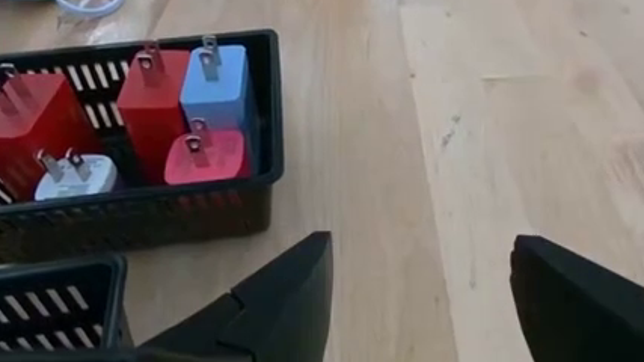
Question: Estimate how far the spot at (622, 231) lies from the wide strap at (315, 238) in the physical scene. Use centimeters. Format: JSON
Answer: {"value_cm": null}

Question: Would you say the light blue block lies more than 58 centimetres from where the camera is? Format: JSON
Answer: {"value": false}

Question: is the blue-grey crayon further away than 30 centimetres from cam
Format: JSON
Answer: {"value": null}

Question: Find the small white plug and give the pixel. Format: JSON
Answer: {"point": [77, 172]}

